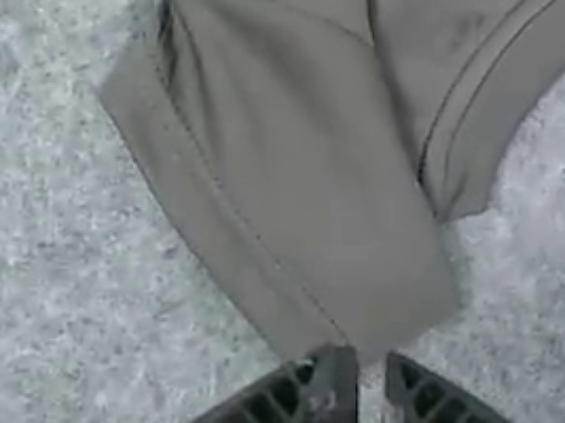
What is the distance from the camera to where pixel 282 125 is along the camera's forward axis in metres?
0.278

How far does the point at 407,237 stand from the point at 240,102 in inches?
2.50

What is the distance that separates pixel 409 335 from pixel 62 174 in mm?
108

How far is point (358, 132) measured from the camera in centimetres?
28.4

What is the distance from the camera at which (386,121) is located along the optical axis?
28.6 centimetres

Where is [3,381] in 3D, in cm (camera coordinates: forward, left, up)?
(26.2, 7.2, -4.4)

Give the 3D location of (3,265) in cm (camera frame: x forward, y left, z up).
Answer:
(26.5, 7.3, -1.4)

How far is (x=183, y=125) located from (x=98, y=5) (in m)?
0.041

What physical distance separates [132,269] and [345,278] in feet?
0.198

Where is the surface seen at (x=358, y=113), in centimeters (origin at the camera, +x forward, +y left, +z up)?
(28.4, -2.3, 2.9)

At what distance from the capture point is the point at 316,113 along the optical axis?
0.281 metres

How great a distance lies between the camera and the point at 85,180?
270mm

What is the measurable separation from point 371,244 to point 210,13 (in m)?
0.080

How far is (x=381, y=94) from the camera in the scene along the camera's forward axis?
0.942 ft

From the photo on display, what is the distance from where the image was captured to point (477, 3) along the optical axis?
0.298 meters

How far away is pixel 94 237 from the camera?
0.885ft

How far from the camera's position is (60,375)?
265mm

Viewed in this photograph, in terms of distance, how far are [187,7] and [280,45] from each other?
28mm
